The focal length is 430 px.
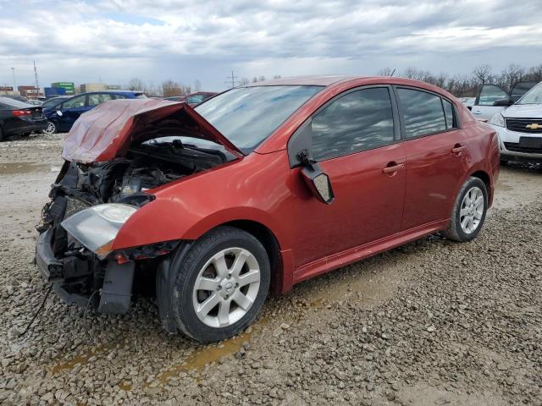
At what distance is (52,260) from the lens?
2555 millimetres

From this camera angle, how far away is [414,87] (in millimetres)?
3912

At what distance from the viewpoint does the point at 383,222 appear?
354 centimetres

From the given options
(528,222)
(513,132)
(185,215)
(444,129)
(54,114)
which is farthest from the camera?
(54,114)

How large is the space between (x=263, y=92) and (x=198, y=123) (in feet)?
3.59

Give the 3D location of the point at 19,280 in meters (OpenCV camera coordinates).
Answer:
(-2.08, 0.64, 3.57)

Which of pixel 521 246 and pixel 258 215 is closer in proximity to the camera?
pixel 258 215

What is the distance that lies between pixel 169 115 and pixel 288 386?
5.78 feet

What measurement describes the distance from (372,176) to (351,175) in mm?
232

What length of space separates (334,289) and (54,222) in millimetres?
2210

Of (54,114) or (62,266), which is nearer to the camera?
(62,266)

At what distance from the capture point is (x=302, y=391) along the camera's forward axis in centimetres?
236

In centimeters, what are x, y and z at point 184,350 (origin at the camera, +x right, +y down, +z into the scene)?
(-54, 92, 269)

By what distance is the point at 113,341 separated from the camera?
109 inches

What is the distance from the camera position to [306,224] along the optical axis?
2.99 m

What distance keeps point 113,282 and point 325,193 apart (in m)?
1.44

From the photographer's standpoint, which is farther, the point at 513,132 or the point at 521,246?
the point at 513,132

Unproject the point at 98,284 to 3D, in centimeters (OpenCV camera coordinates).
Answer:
(-101, 48, 254)

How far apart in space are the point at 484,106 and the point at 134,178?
10.7 m

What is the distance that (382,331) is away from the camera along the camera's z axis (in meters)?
2.92

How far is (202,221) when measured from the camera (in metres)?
2.49

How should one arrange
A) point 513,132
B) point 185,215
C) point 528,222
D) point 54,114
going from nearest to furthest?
point 185,215 < point 528,222 < point 513,132 < point 54,114

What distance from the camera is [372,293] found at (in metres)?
3.45
